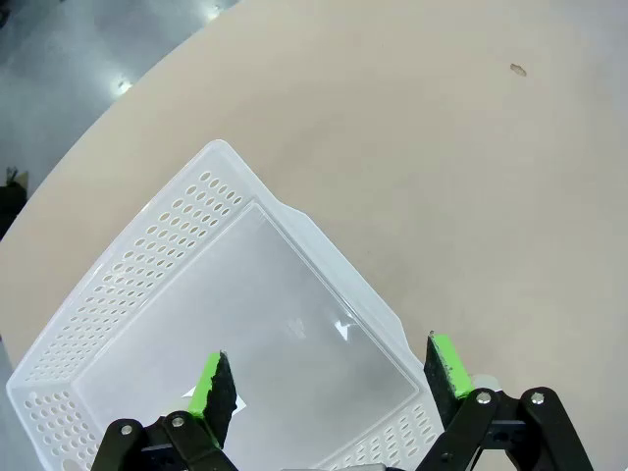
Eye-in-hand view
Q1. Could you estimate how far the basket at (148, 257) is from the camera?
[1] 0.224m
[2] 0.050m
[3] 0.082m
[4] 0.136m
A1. [1]

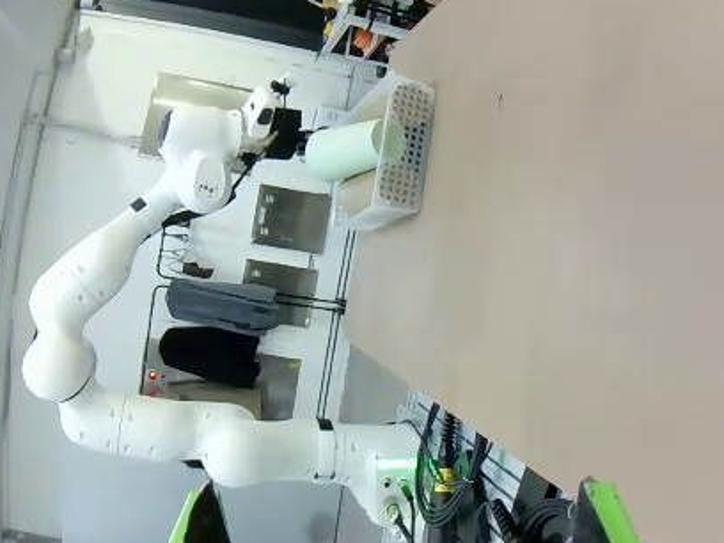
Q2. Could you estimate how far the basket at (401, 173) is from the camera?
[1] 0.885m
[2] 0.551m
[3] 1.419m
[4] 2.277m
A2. [1]

